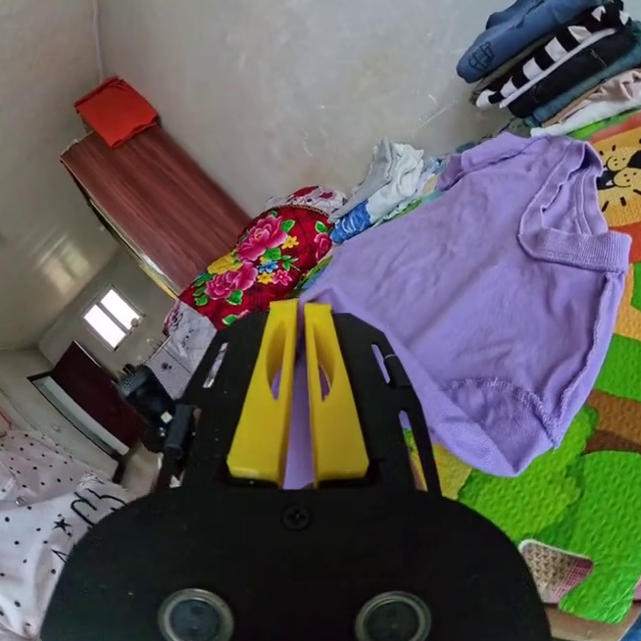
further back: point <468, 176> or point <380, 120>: point <380, 120>
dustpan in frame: false
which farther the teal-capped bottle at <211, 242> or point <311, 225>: can't see any teal-capped bottle
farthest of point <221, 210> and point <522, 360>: point <221, 210>
